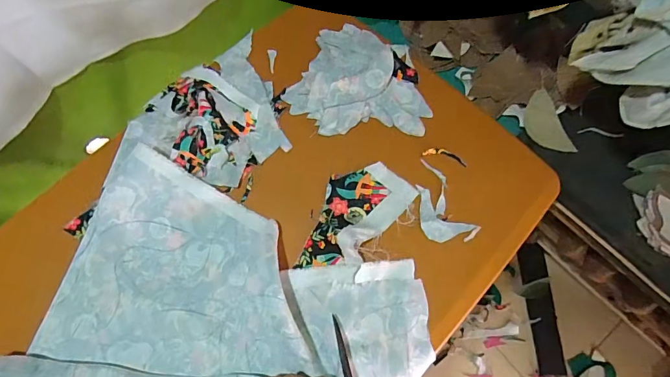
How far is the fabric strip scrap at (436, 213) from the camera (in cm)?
51.8
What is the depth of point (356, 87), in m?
0.568
